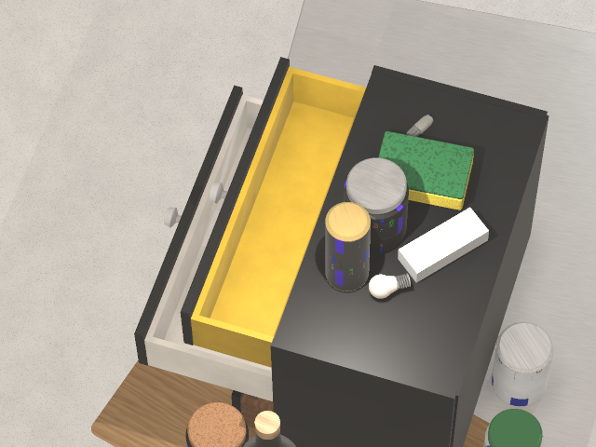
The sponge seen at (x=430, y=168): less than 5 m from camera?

Yes

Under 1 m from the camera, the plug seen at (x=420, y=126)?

No

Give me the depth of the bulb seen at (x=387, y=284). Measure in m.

Around 2.86 m

